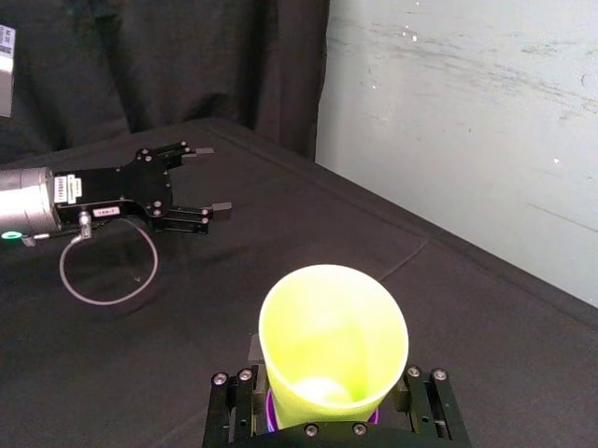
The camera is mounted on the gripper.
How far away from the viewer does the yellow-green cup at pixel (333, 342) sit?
I'd say 7.1 inches.
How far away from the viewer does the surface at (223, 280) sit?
I'd say 16.4 inches.
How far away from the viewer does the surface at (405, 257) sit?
I'd say 18.1 inches.
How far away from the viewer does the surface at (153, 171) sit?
I'd say 13.9 inches.
